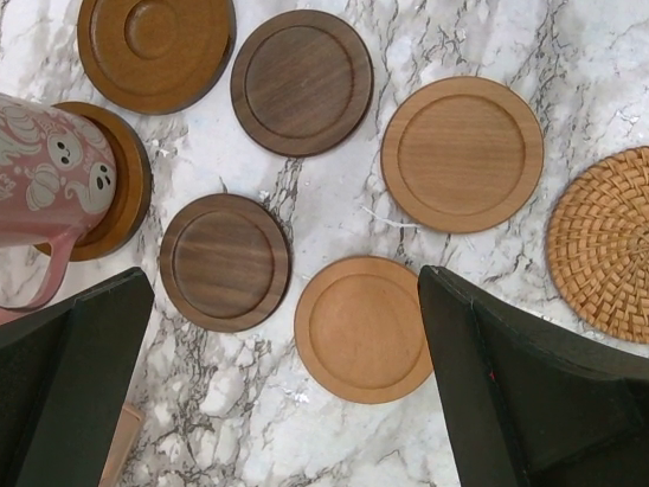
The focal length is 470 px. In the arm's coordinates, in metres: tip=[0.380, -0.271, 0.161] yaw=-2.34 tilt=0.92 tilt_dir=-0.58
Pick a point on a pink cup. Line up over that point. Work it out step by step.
Pink cup: pixel (19, 172)
Going straight down, the gripper lands at: (346, 253)
Error right in the image ≈ -0.147 m
Error up in the image ≈ 0.043 m
Image right, in the arm's axes = (cos(yaw), sin(yaw)) = (cos(-2.34), sin(-2.34)) = (-0.696, -0.718)
Image up, in the arm's axes = (-sin(yaw), cos(yaw)) = (0.718, -0.696)
Move = error right · image right + error up · image up = -0.147 · (-0.696, -0.718) + 0.043 · (0.718, -0.696) = (0.133, 0.076) m
Target = tip + move = (0.380, -0.271) + (0.133, 0.076) = (0.513, -0.195) m
Distance to move = √(0.133² + 0.076²) = 0.153 m
Lined up already (within 0.02 m)? 0.153 ≥ 0.02, so no
